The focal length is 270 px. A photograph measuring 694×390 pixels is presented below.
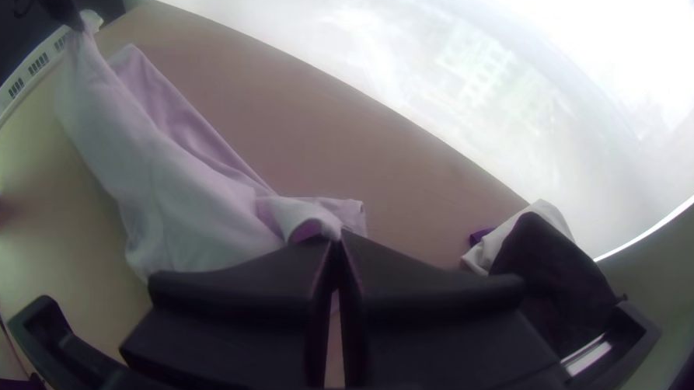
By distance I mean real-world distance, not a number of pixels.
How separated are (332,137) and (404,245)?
0.562 ft

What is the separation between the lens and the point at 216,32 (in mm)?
414

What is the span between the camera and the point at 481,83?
444 millimetres

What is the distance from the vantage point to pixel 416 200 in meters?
0.343

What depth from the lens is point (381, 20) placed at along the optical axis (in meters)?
0.454

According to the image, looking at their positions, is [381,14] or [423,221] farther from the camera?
[381,14]

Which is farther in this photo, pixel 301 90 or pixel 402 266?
pixel 301 90

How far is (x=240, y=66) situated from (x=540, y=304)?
1.717 ft

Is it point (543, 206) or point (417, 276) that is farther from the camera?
point (543, 206)

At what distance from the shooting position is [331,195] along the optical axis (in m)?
0.321

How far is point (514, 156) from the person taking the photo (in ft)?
1.661

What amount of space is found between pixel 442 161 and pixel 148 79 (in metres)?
0.507

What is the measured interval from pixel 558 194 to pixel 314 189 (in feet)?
1.869

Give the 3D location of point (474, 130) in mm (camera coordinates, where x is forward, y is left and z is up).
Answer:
(523, -279, 135)

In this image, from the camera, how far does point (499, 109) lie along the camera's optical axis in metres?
0.456

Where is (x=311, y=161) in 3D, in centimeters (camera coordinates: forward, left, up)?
(33.5, 4.5, 4.3)

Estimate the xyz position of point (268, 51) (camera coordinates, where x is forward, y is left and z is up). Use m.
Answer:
(0.411, 0.140, 0.253)

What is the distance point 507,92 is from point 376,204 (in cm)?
35.6

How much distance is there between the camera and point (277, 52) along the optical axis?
0.415 m

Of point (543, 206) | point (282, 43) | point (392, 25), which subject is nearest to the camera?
point (543, 206)

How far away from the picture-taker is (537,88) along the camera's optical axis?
37.6 centimetres

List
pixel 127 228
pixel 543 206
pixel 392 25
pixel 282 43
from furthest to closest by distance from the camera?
pixel 282 43 > pixel 392 25 > pixel 543 206 > pixel 127 228

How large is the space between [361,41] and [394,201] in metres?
0.385
